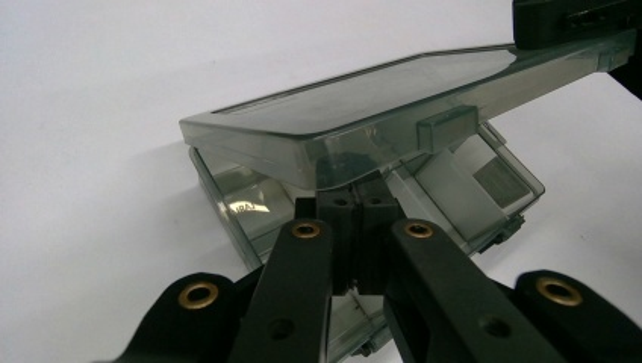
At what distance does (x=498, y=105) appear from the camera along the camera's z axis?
10.4 cm

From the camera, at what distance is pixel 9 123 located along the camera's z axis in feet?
0.64

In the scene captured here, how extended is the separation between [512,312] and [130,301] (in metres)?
0.18

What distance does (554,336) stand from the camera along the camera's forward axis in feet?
0.17

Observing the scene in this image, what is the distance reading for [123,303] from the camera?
165mm

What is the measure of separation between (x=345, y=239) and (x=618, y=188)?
369mm

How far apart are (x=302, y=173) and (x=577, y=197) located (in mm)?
321

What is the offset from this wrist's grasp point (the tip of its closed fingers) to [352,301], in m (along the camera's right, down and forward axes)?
(0.009, 0.063, 0.080)

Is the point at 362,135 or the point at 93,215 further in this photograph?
the point at 93,215

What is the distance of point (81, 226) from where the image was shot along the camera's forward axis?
17.8cm

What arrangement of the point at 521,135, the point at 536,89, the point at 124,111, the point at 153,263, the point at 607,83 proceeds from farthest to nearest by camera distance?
1. the point at 607,83
2. the point at 521,135
3. the point at 124,111
4. the point at 153,263
5. the point at 536,89

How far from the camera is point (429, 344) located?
58mm

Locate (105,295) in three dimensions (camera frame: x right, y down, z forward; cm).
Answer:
(-10.9, 5.7, 16.4)

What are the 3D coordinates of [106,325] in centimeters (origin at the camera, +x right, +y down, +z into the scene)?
(-10.4, 7.0, 15.8)

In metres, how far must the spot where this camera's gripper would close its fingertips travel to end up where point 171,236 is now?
0.12

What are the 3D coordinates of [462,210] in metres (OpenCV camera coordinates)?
(0.098, 0.020, 0.227)

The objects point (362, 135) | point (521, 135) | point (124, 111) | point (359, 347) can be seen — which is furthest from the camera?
point (521, 135)

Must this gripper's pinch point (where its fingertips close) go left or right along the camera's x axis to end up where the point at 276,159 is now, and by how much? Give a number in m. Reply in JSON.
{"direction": "left", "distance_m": 0.022}

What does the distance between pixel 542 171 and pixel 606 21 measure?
0.592ft

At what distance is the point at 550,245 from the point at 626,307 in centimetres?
6.6

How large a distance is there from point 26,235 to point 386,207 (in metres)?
0.19

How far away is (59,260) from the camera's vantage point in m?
0.17

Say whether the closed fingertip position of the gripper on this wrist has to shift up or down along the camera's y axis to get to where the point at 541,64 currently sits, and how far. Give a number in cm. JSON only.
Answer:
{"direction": "up", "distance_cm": 4.7}

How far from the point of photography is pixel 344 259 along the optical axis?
0.08 m

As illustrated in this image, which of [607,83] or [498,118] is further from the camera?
[607,83]

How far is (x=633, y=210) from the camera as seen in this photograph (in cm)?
30.7
